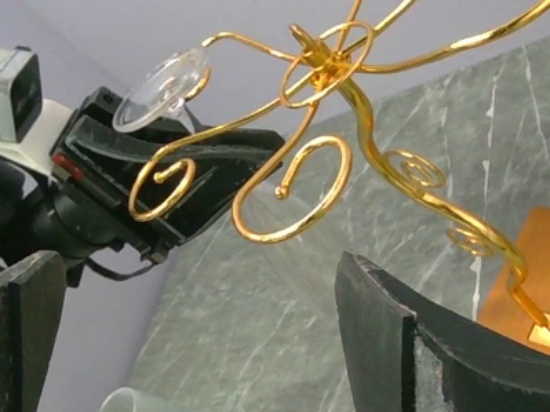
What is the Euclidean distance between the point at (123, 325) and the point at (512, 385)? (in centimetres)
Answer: 85.8 cm
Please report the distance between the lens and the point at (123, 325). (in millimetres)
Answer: 872 mm
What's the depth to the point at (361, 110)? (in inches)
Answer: 12.9 in
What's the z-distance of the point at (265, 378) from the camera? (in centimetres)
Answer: 66.8 cm
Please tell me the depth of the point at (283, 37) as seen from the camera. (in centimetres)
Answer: 79.5 cm
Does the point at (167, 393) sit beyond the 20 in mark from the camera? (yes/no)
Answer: Yes
